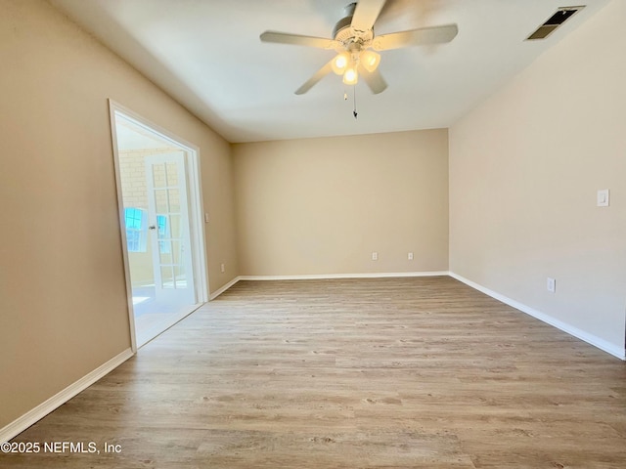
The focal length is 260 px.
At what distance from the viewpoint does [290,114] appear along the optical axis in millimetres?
3383

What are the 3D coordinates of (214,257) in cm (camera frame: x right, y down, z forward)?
(-144, 34, 378)

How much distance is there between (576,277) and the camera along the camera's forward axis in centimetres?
211

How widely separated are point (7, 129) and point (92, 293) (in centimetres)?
105

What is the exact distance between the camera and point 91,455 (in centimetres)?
120

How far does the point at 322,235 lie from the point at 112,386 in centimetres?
336

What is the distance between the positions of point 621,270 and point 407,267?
9.00 ft

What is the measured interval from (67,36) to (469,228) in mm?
4518

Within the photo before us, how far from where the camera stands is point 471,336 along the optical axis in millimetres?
2221

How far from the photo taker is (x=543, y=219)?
2.42 meters

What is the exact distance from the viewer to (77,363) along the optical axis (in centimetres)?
165

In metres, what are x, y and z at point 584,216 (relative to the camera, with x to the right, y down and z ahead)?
(2.12, -0.14, 2.02)

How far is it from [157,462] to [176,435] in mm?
147

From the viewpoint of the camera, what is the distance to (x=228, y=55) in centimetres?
210

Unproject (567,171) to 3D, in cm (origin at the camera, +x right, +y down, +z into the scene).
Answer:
(211, -52, 215)

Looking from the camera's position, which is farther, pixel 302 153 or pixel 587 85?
pixel 302 153

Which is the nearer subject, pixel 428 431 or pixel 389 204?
pixel 428 431

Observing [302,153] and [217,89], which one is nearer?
[217,89]

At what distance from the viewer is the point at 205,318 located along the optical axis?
114 inches

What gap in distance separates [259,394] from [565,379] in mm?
1904

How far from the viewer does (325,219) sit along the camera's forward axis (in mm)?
4527

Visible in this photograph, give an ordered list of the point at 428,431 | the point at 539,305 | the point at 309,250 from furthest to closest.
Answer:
the point at 309,250
the point at 539,305
the point at 428,431

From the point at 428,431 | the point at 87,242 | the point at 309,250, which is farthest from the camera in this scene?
the point at 309,250
